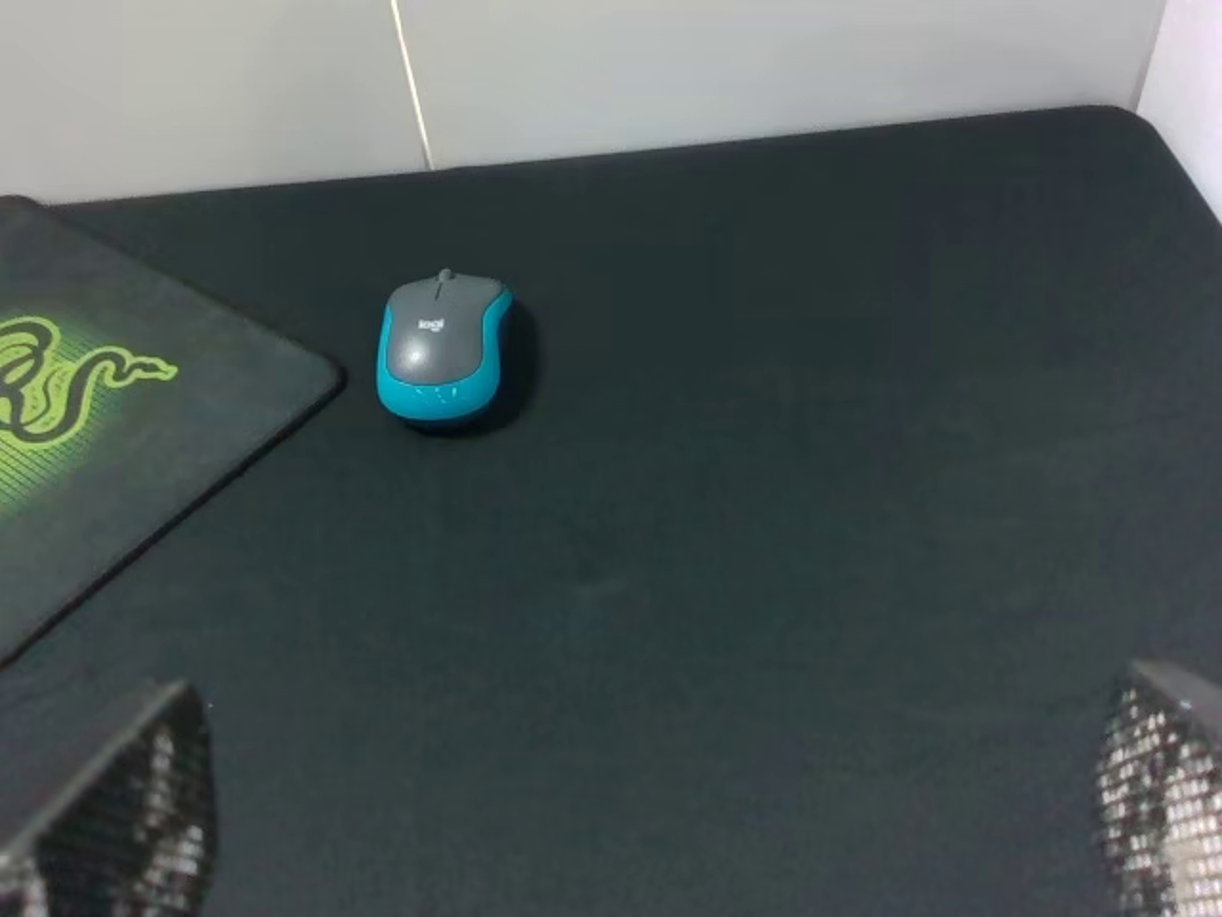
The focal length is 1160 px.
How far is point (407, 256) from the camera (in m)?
0.596
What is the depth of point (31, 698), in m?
0.429
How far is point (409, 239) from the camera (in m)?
0.606
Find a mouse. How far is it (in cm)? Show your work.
Pixel: (443, 323)
Edge pixels: (380, 339), (501, 356)
Apparent size = sqrt((501 - 380)^2 + (356 - 339)^2) = 122 px
Physical size ≈ 5.5 cm
Distance = focal length * physical size / apparent size = 1160 * 5.5 / 122 = 52.3 cm
